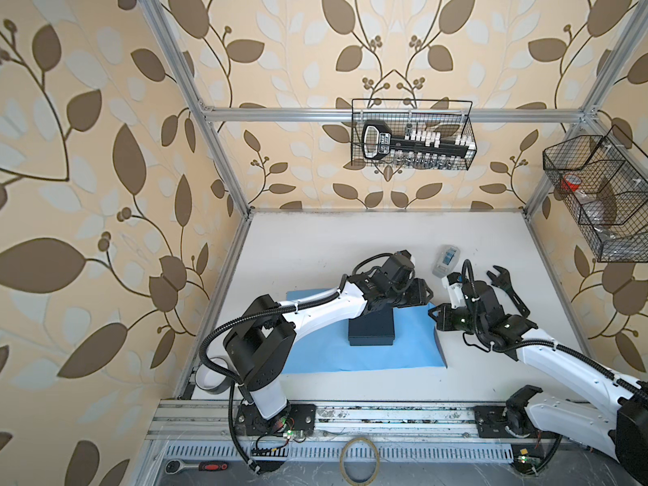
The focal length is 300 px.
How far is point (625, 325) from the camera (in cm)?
80.6
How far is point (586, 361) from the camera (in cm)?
49.6
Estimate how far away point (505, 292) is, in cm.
98.7
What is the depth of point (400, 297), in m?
0.713
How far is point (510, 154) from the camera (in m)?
1.062
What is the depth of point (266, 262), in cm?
108.6
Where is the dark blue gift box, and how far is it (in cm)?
(377, 328), 84.2 cm
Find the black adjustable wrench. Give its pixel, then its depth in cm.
(503, 280), 100.4 cm
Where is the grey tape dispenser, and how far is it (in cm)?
(447, 256), 102.1 cm
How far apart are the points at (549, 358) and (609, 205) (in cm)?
52.9
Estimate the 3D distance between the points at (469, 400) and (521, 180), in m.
0.808
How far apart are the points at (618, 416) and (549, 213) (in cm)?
88.6
